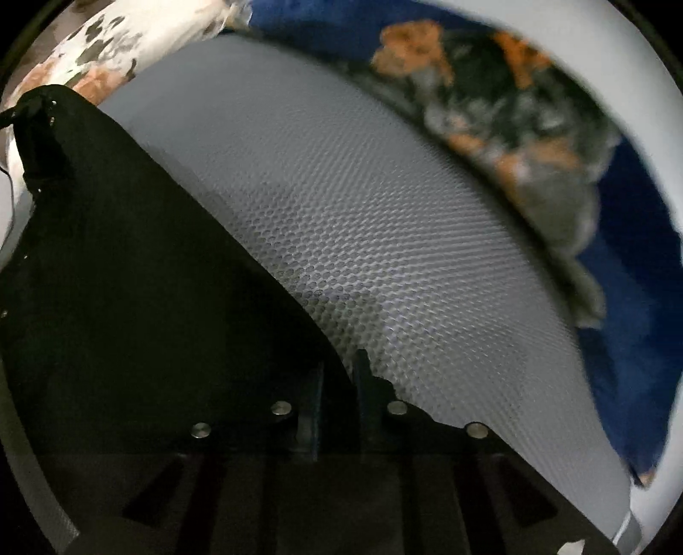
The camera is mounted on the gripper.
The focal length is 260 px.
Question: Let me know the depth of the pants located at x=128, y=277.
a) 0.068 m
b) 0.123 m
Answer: b

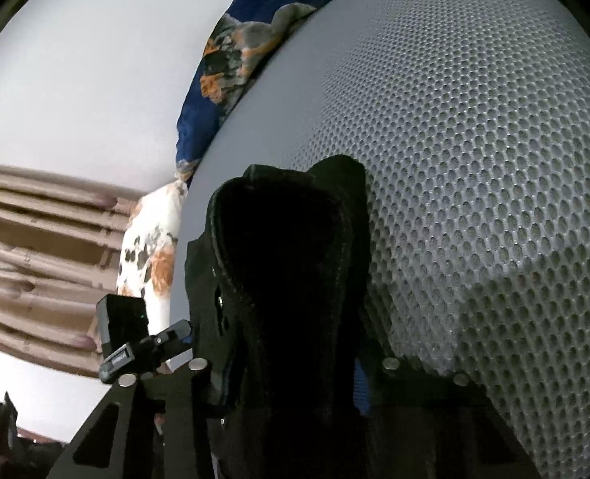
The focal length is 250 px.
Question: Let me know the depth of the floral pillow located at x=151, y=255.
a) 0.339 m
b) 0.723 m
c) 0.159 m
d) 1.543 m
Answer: b

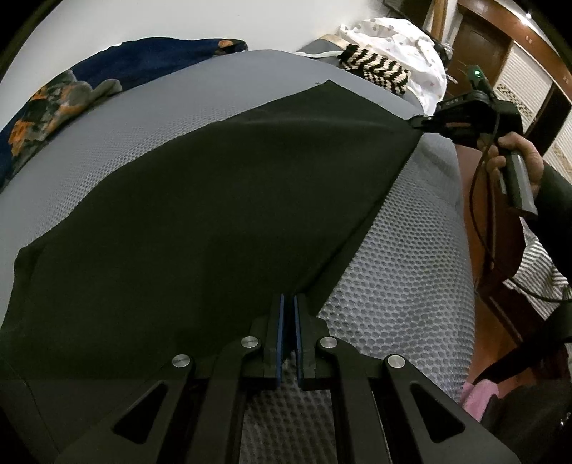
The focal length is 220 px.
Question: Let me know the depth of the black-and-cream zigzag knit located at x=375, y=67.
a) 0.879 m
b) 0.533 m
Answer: b

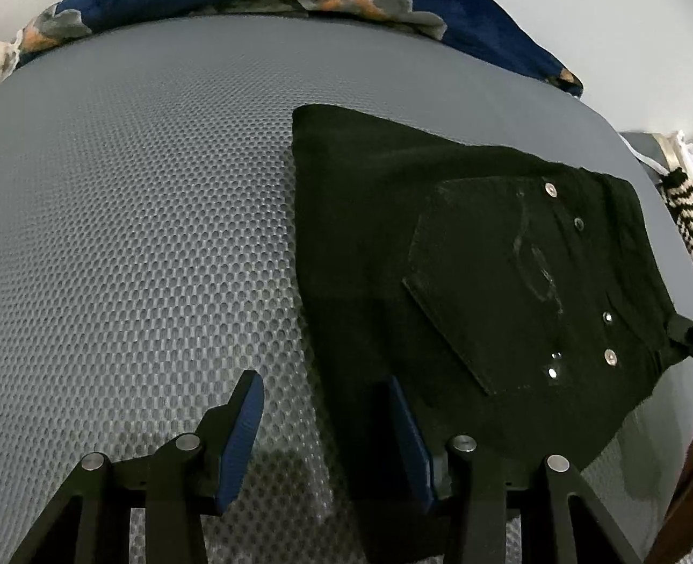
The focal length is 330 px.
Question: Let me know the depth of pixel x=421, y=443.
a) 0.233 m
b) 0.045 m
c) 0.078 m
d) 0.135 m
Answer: c

